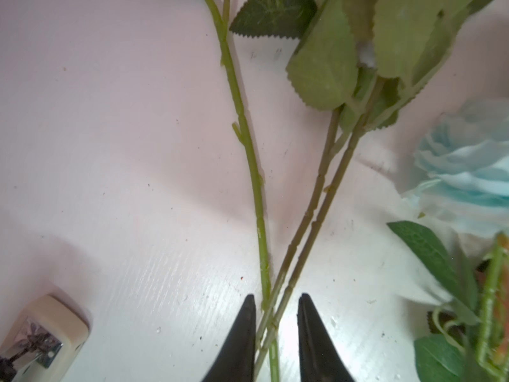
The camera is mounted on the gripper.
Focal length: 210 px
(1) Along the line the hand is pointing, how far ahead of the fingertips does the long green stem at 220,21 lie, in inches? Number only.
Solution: 3.2
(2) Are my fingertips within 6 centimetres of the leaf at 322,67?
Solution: No
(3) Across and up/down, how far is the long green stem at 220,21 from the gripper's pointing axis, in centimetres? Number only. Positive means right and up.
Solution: (-2.9, 11.1)
